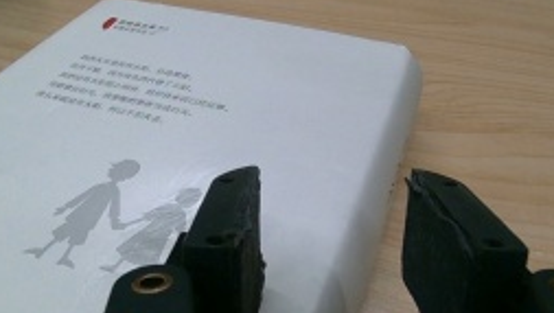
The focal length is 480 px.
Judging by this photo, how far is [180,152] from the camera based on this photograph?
5.84 inches

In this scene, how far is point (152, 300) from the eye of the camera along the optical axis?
0.215 feet

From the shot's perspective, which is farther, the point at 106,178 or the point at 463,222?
the point at 106,178

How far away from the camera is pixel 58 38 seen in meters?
0.204

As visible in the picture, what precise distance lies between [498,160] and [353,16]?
139 mm

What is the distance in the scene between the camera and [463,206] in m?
0.082

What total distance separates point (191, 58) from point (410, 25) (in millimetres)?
155

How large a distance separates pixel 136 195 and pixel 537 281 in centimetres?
10.4

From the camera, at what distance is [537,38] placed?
0.272 metres

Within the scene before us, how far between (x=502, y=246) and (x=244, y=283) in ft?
0.132

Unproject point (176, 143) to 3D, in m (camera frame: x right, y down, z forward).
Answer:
(-0.032, -0.004, 0.152)

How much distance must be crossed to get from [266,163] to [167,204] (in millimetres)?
32

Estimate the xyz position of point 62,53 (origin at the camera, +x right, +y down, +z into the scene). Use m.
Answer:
(-0.085, -0.040, 0.195)

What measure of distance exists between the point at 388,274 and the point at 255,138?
2.54 inches

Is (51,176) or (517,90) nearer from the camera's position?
(51,176)

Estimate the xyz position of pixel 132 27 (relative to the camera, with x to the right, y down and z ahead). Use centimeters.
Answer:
(-6.1, -5.4, 20.8)

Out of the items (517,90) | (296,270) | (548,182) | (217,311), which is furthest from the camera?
(517,90)

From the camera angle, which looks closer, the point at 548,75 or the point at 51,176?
the point at 51,176

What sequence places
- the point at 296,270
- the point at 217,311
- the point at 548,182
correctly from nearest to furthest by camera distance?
the point at 217,311
the point at 296,270
the point at 548,182

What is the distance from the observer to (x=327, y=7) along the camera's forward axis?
0.305 metres

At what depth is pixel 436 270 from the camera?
0.082 meters

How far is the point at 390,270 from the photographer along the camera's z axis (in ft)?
0.525

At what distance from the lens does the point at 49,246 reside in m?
0.123
